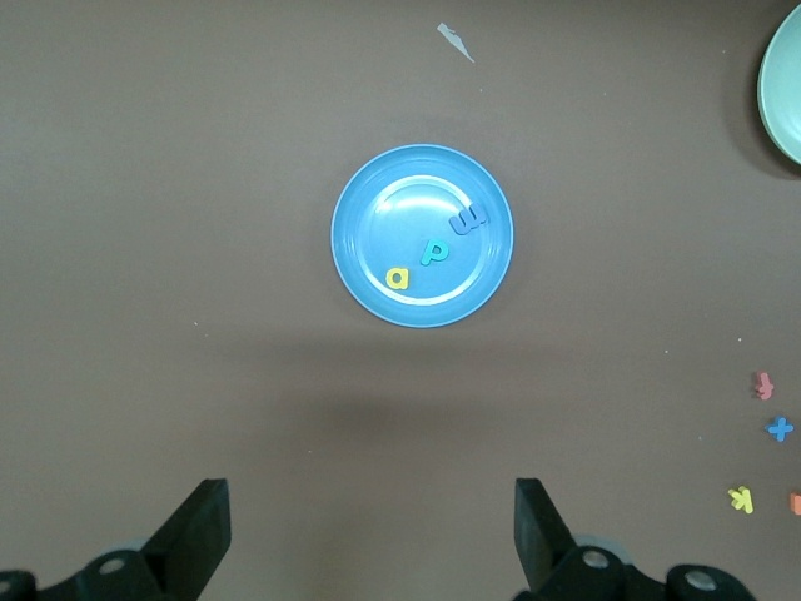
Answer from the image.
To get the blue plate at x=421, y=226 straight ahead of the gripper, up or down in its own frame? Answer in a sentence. In the gripper frame, the vertical direction toward the blue plate at x=421, y=226 is up.
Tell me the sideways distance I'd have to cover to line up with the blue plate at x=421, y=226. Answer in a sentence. The left/right displacement of the blue plate at x=421, y=226 relative to the tool tip is 28 mm to the right.
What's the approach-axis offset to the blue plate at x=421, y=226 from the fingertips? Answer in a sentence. Moving straight along its axis, the tool tip reaches the level of the blue plate at x=421, y=226 after 390 mm.
